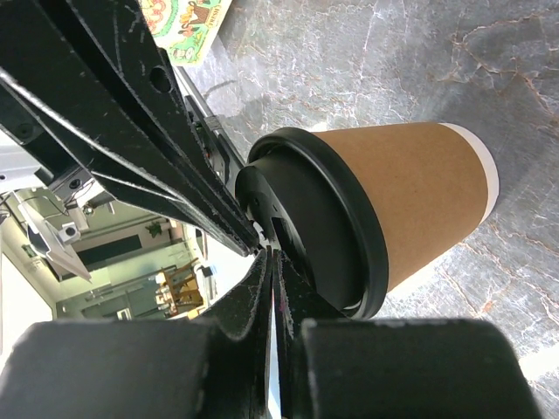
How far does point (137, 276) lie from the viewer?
16.671 ft

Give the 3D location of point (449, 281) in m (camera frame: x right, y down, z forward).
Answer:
(0.104, 0.043, 0.206)

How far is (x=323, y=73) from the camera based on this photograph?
256 mm

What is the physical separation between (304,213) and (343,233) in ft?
0.049

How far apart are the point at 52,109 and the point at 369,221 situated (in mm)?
108

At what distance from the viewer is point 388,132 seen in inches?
5.86

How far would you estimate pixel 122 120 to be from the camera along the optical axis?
121 millimetres

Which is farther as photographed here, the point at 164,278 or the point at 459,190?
the point at 164,278

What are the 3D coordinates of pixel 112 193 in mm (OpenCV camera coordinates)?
(-83, -9, 170)

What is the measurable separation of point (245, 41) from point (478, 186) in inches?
11.50

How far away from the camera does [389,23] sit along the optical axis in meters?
0.190

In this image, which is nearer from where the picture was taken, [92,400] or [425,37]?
[92,400]

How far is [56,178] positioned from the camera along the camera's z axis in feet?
0.525

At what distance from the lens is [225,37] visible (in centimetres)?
40.1

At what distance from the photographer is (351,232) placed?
0.116 meters

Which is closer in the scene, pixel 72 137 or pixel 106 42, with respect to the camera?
pixel 106 42

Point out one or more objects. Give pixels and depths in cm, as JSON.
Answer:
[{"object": "lid", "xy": [323, 236], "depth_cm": 11.5}]

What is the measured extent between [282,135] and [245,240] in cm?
5.0
